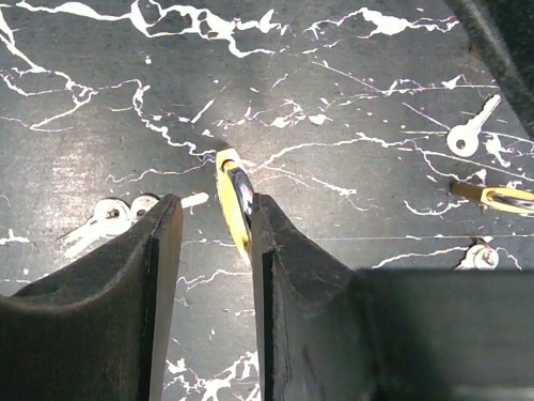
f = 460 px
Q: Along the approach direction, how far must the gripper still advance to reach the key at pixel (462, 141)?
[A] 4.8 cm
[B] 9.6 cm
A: B
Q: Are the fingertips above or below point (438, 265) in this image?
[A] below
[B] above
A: B
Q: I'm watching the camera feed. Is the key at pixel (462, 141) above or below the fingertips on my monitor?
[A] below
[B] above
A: B
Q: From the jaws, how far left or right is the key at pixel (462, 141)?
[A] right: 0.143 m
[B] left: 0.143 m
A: A
